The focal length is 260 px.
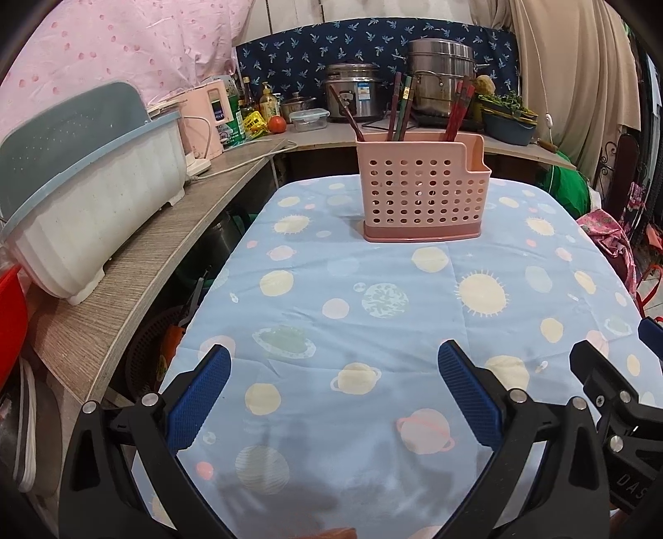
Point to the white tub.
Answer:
(89, 216)

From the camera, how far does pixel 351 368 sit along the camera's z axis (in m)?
0.224

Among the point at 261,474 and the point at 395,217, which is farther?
the point at 395,217

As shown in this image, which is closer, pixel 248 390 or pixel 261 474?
pixel 261 474

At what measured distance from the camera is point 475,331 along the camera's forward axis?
229 mm

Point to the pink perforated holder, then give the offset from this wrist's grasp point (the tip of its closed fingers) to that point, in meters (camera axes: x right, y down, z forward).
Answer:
(422, 191), offset (0.115, -0.134, 0.171)

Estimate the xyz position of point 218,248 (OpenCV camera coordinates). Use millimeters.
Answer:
(-295, -53, 614)

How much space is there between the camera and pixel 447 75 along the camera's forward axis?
2.078 ft

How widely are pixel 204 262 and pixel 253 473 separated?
1.855ft

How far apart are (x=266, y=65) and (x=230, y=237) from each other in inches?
39.56

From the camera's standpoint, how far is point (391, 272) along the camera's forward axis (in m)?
0.310

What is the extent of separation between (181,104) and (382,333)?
2.462 feet

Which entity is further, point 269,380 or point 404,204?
point 404,204

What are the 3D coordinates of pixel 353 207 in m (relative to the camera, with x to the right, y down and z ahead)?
(0.038, -0.110, 0.446)

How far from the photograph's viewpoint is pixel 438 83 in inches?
26.35

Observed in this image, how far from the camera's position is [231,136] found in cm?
75.9

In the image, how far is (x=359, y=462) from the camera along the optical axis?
15.7 cm

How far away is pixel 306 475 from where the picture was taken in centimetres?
15.2

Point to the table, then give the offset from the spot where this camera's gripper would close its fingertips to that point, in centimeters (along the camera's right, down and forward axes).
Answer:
(414, 332), offset (8.4, 2.9, 11.3)

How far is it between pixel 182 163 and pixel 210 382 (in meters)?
0.471
